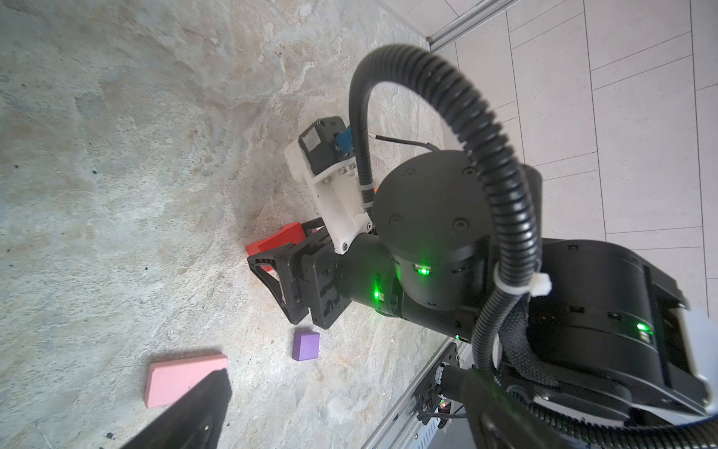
Q1. Seen from the reverse side of a transparent slide of this photo, which side of the pink block seen at x=173, y=378 is the magenta cube seen at x=305, y=351 on: left or right?
A1. left

Q2. If I exchange the positions of the magenta cube seen at x=305, y=351 and the pink block seen at x=173, y=378, which way does the magenta cube seen at x=305, y=351 travel in this photo, right or left?
A2. left

